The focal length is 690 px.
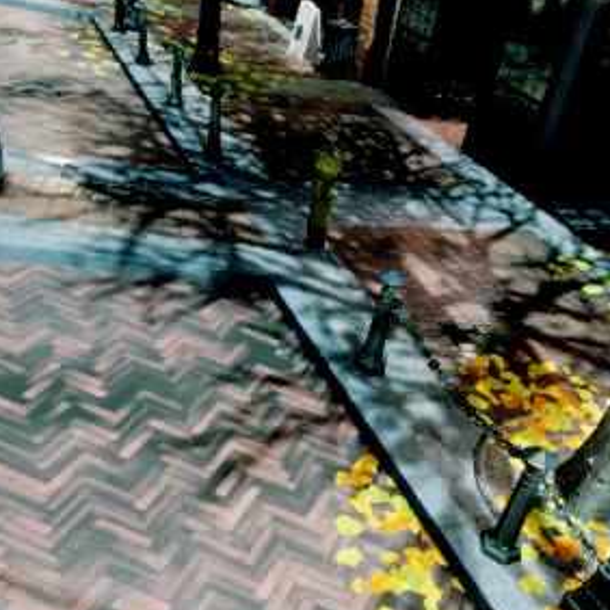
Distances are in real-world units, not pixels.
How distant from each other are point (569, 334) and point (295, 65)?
949cm

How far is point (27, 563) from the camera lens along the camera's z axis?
3733 mm

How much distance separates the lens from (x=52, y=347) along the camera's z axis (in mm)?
5497

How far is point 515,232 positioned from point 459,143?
3.53 meters

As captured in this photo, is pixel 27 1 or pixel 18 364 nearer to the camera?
pixel 18 364

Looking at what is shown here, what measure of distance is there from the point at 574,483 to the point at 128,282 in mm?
4206

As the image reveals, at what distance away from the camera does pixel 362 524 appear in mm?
4318

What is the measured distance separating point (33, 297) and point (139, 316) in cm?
86

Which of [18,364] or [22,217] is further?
[22,217]

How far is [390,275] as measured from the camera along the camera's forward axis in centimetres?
524

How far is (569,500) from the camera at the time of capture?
448cm

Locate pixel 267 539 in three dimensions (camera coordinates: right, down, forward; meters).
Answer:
(-0.23, 1.45, 4.10)

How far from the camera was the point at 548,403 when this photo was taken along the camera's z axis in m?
5.62

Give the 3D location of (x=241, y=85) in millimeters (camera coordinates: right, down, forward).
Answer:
(-974, -3473, 12352)

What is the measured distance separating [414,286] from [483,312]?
759 millimetres

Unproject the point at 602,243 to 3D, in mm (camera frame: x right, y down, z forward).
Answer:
(4041, -797, 9297)

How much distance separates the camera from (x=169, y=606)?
142 inches

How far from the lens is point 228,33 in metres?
15.8

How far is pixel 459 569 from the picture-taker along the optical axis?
398 cm

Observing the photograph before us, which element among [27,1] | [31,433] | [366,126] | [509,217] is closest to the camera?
[31,433]

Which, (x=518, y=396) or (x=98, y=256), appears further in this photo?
(x=98, y=256)

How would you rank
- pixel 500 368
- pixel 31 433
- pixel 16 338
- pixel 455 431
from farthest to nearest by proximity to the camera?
pixel 500 368 → pixel 16 338 → pixel 455 431 → pixel 31 433

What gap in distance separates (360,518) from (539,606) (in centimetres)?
125
